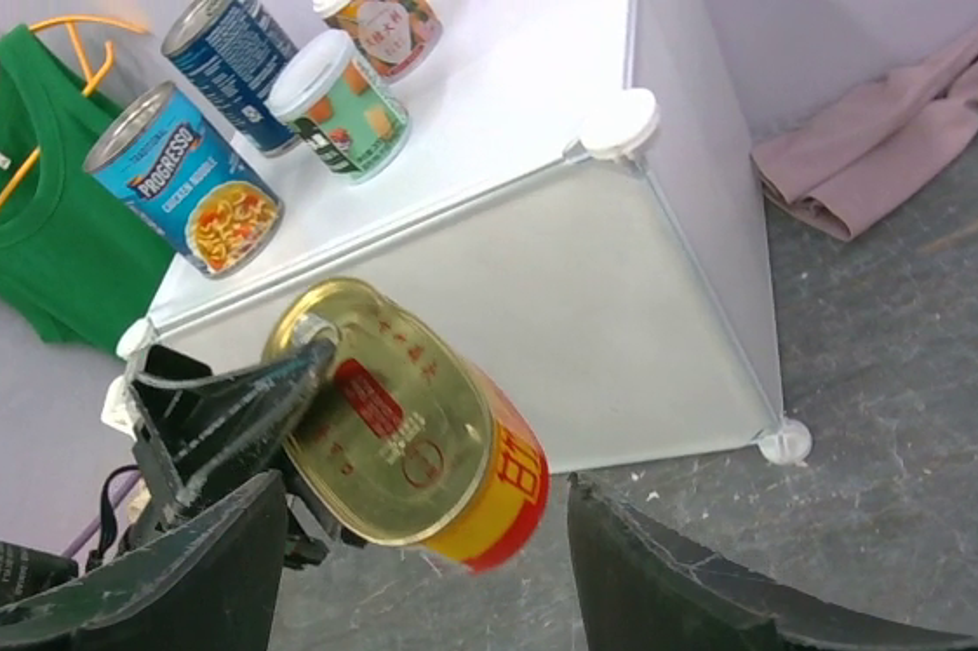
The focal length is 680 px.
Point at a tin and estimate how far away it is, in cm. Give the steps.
Location: (411, 444)
Edge pixels: (334, 513), (462, 359)
Size in pixels = √((462 - 334)² + (513 - 359)²) = 200 px
Physical size ≈ 7.0 cm
Depth = focal length · physical size / size in pixels = 680 · 7.0 / 200 = 23.8 cm
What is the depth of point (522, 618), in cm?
56.7
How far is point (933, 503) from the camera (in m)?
0.43
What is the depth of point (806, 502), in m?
0.48
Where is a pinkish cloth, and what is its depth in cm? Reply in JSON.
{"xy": [864, 155], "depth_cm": 56.1}
